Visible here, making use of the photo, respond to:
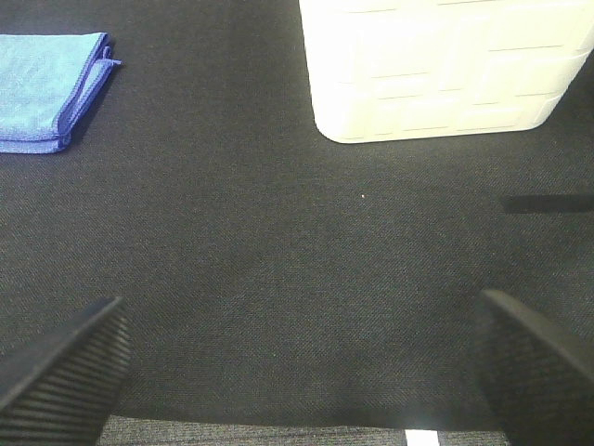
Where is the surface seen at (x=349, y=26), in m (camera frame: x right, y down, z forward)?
(0.038, -0.130, 0.337)

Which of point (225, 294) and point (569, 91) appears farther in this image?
point (569, 91)

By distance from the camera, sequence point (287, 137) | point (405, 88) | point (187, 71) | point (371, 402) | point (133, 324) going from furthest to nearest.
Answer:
1. point (187, 71)
2. point (287, 137)
3. point (405, 88)
4. point (133, 324)
5. point (371, 402)

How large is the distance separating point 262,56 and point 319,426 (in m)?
0.38

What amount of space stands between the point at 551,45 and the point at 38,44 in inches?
20.19

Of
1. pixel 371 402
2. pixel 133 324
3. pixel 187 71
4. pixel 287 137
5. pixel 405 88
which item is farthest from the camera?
pixel 187 71

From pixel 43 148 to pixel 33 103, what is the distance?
2.05 inches

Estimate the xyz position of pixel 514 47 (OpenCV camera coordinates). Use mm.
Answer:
(168, -123, 363)

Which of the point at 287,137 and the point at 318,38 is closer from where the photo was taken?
the point at 318,38

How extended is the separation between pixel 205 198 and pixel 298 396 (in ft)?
0.61

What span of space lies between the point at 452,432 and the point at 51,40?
0.55m

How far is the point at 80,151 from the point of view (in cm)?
45.0

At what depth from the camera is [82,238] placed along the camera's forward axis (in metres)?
0.40

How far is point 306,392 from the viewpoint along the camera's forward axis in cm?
32.2

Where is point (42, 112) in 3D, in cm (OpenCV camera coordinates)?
(-24.5, -9.1, 45.1)

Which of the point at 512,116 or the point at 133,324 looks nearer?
the point at 133,324

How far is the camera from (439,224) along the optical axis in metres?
0.39

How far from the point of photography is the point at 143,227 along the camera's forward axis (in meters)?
0.40

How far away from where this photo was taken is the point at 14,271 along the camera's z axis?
1.245ft

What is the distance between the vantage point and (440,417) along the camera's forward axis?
1.023 ft

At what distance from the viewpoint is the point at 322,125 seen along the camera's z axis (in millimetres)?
443

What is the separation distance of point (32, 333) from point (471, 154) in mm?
396

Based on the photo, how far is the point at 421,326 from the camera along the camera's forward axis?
13.61 inches
